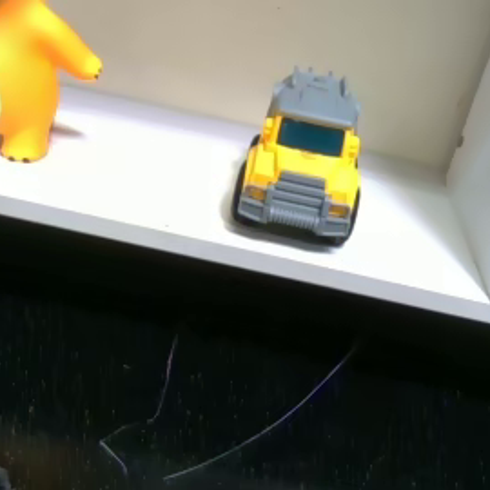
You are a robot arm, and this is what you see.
**Question:** will need to grip the truck near (296,187), how wide is it
Report lengths in metres. Round it.
**Answer:** ~0.05 m

**Question:** camera to the orange toy near (2,39) distance pls
Report lengths in metres. Round it.
**Answer:** ~0.29 m

**Question:** If I'm looking through this camera, how far away is the truck near (296,187)? Report lengths in metres. Round it.
**Answer:** ~0.27 m

